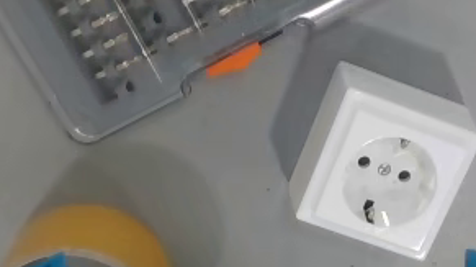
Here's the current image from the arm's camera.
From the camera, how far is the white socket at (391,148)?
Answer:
16.6in
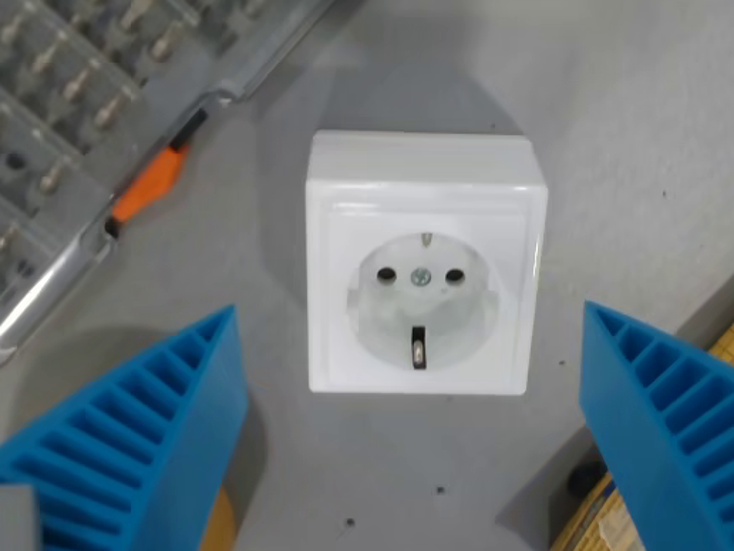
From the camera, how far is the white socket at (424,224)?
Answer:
8.5in
